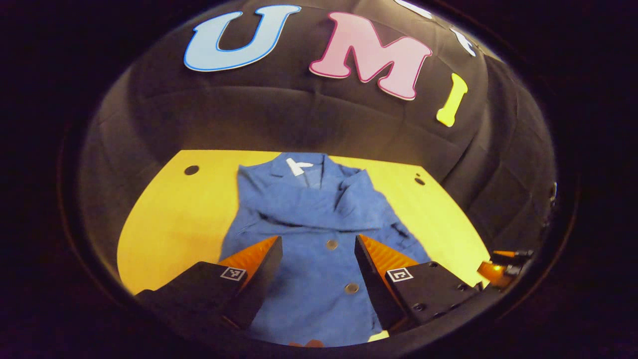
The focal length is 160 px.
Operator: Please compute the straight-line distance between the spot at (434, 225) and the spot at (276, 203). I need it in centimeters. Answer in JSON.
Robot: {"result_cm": 43.7}
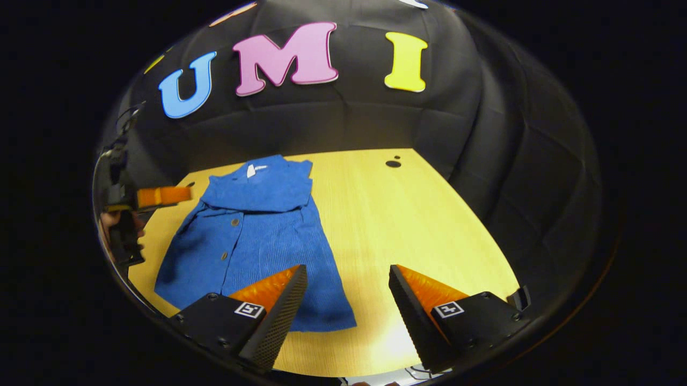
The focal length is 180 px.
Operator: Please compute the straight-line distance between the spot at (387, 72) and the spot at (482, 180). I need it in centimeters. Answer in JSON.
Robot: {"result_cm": 70.0}
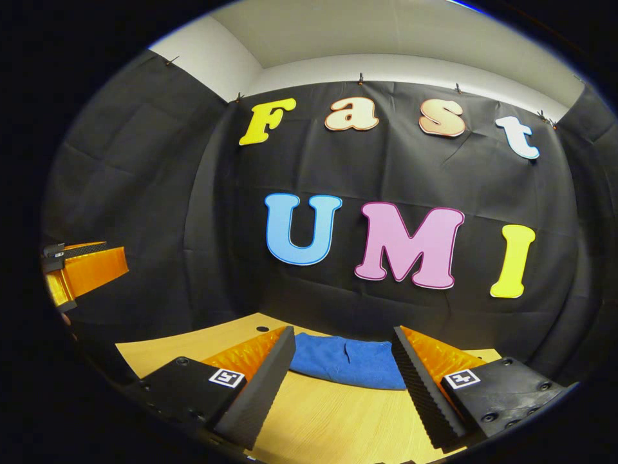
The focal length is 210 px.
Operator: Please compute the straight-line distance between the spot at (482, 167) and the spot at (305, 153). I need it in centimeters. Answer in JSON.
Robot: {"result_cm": 74.8}
